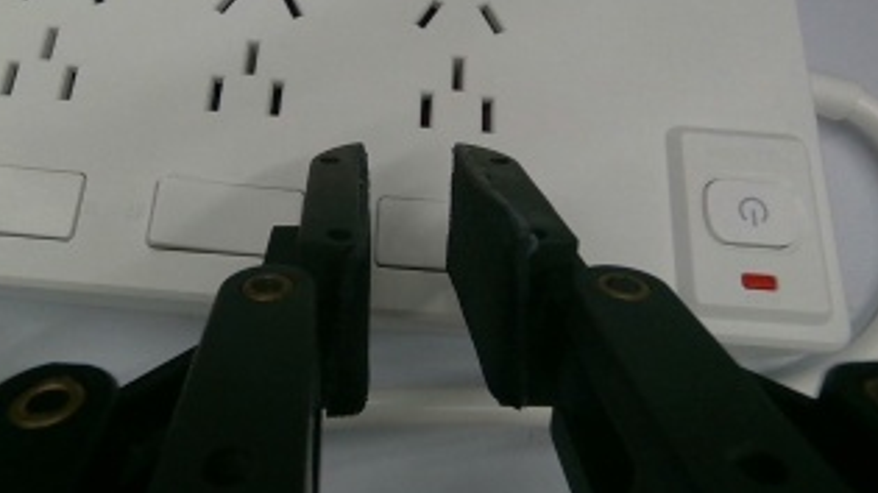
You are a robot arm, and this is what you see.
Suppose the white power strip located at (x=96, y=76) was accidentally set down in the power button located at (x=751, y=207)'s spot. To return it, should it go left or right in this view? left
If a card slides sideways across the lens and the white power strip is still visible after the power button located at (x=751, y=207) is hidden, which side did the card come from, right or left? right
